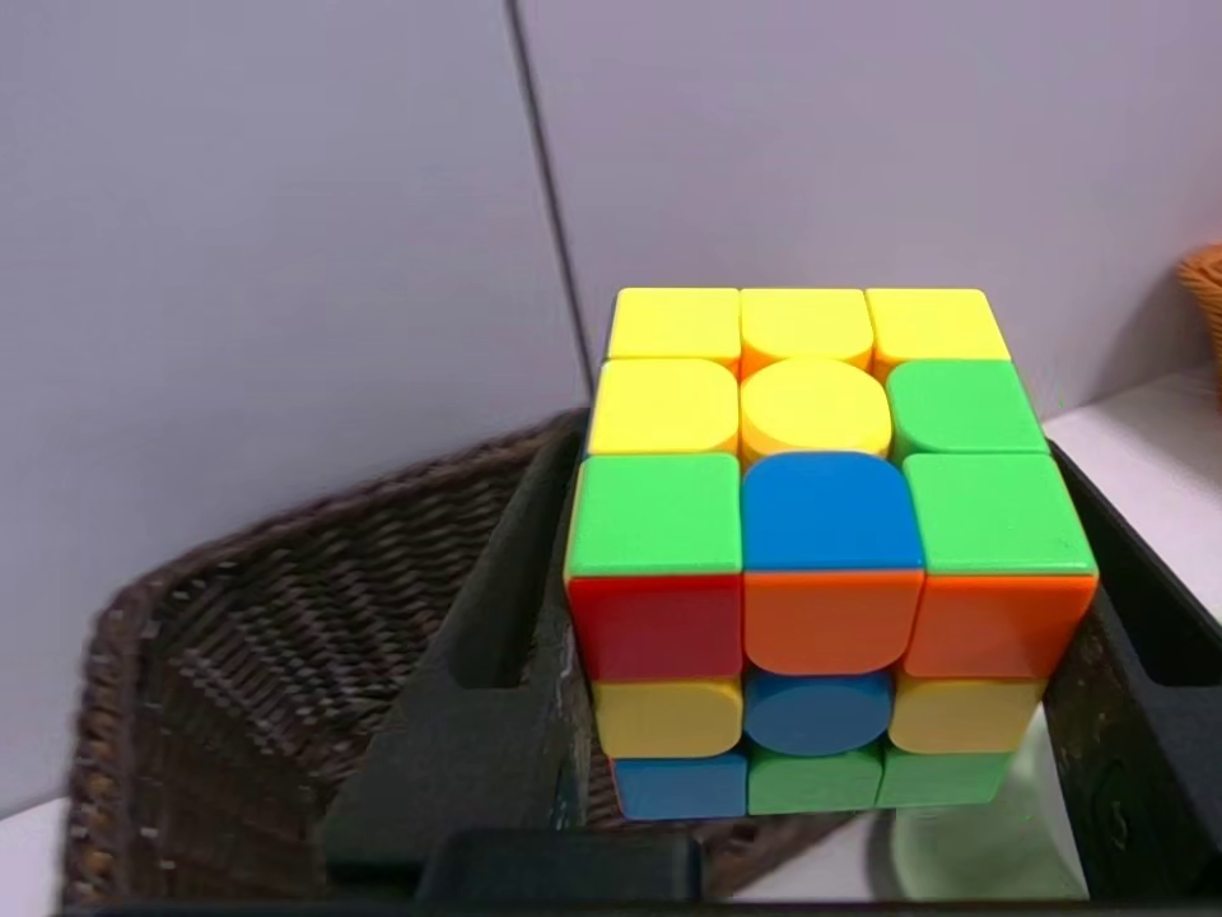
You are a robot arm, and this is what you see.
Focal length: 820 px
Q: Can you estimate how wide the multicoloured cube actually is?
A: 5.8 centimetres or so.
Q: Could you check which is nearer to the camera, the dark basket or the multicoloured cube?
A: That would be the multicoloured cube.
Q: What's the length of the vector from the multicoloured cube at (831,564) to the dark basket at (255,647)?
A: They're about 29.1 centimetres apart.
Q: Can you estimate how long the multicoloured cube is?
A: My estimate is 8.1 centimetres.
